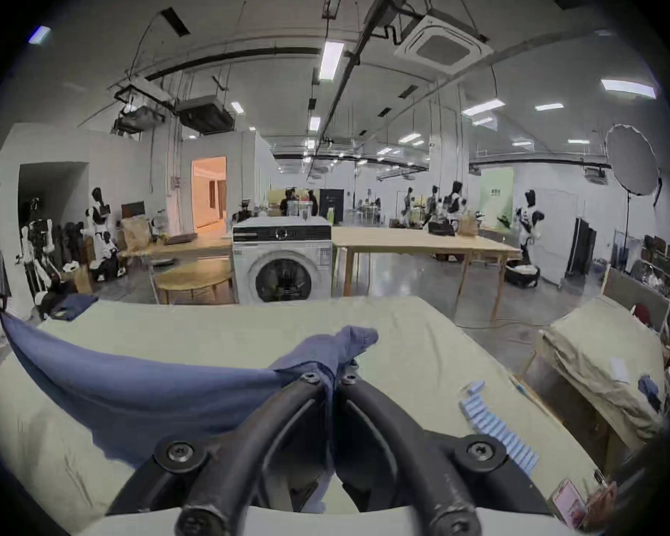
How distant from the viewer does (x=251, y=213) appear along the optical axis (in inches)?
96.15

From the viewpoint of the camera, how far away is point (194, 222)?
546.4 centimetres

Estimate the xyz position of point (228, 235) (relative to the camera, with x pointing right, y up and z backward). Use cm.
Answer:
(-79.5, 24.3, -145.5)

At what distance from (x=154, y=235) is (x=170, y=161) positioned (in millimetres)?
4941

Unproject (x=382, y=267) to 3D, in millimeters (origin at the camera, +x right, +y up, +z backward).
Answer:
(781, 17, -3459)

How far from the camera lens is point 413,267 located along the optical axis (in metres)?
3.45

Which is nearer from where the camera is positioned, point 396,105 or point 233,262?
point 233,262

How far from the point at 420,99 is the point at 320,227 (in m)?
6.11

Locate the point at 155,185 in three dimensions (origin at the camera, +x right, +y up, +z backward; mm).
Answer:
(-4757, 2234, -4057)

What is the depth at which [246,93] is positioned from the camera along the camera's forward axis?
5096 mm

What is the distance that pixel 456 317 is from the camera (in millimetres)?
1841

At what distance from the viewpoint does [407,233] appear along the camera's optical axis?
67.77 inches

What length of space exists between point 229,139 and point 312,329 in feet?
20.68

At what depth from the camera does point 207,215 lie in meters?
5.64

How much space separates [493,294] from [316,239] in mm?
2554

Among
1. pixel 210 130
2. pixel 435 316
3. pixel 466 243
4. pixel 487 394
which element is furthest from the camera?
pixel 210 130

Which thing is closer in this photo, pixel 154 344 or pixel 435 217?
pixel 154 344

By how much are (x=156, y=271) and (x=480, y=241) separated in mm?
4379

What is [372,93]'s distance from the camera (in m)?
5.80

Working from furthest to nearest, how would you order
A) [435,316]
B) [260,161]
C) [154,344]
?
[260,161] > [435,316] > [154,344]

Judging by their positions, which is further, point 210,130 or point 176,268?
point 210,130

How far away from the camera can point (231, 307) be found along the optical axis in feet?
2.59

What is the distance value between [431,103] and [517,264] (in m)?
5.35
